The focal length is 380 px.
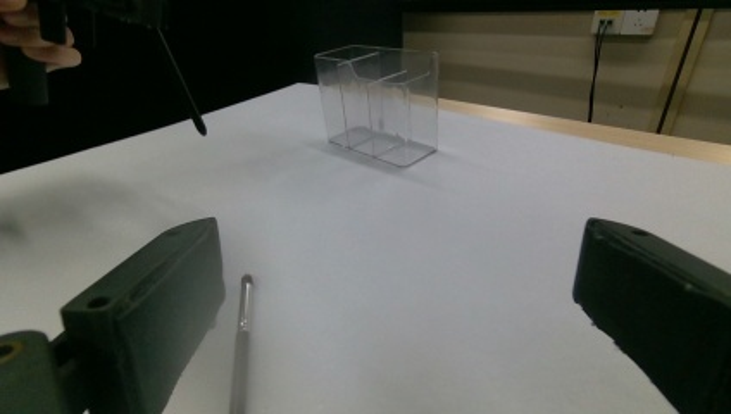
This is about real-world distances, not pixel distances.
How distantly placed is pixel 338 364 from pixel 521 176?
9.43 inches

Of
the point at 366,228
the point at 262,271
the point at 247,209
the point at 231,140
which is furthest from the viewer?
the point at 231,140

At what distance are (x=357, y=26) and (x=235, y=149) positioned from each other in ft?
3.184

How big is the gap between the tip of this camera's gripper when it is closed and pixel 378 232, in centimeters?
17.9

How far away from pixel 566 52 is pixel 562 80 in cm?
9.4

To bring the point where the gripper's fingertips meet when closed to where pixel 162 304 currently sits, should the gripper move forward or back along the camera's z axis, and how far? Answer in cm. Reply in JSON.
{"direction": "back", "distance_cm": 4.6}

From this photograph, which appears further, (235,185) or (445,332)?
(235,185)

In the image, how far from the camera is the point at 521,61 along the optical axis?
1396mm

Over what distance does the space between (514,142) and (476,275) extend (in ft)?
0.708

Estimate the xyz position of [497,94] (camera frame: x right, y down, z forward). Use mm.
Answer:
(543, -463, 1518)

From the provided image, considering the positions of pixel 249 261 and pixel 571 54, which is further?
pixel 571 54

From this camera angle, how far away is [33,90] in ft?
0.990

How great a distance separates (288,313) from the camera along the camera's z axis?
0.230 metres

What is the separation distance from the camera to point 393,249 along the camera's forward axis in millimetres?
272

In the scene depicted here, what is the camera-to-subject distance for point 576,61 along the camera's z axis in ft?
4.180

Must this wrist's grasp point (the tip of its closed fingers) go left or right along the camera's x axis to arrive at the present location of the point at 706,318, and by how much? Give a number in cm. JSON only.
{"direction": "right", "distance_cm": 4.3}

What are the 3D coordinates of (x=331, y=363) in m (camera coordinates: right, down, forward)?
(-0.017, 0.082, 0.198)

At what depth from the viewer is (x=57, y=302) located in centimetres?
25.8

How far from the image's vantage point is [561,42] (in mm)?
1280

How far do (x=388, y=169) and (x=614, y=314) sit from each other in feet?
1.013

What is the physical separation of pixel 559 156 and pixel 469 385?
271 mm

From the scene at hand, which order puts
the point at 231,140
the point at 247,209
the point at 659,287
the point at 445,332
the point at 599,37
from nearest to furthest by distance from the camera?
1. the point at 659,287
2. the point at 445,332
3. the point at 247,209
4. the point at 231,140
5. the point at 599,37

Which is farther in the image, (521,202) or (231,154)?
(231,154)

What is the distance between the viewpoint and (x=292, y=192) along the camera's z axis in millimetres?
358

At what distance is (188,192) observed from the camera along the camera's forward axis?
1.242 ft

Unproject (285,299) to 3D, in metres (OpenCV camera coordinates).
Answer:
(-0.051, 0.059, 0.241)

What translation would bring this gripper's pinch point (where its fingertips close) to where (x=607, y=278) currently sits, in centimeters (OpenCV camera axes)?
(4.1, 0.6, -3.6)
